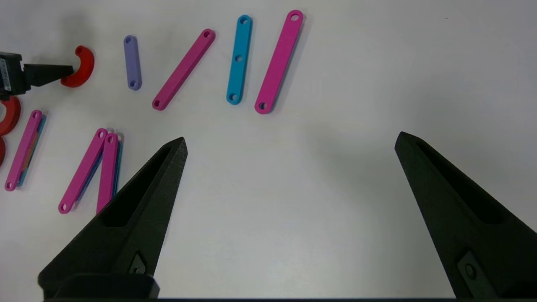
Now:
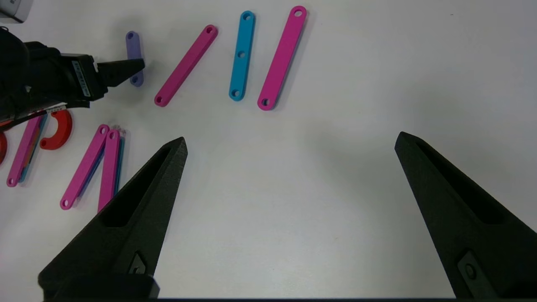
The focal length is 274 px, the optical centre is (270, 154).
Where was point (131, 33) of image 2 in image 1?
[128, 37]
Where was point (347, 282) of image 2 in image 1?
[345, 283]
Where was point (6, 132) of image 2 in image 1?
[4, 136]
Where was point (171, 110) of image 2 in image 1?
[169, 114]
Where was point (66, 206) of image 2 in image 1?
[64, 210]
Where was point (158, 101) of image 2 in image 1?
[156, 105]
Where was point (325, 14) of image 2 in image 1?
[321, 18]
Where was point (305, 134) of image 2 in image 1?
[302, 137]
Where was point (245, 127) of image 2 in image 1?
[242, 130]
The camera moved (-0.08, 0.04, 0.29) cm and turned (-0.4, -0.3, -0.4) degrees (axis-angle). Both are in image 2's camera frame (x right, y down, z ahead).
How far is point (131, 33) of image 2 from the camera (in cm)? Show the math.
Same point in image 1: (128, 37)
Lens distortion: small
Corrected for the turn = (128, 37) rotated by (0.4, 0.3, 0.4) degrees = (130, 34)
Disparity in x = 130 − 131 = -1 px, too small to triangulate
Depth by eye ≈ 39.8 cm
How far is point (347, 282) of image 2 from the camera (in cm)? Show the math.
Same point in image 1: (345, 283)
Lens distortion: small
Corrected for the turn = (345, 283) rotated by (0.4, 0.3, 0.4) degrees = (345, 281)
Disparity in x = 345 − 347 = -2 px, too small to triangulate
Depth by eye ≈ 26.5 cm
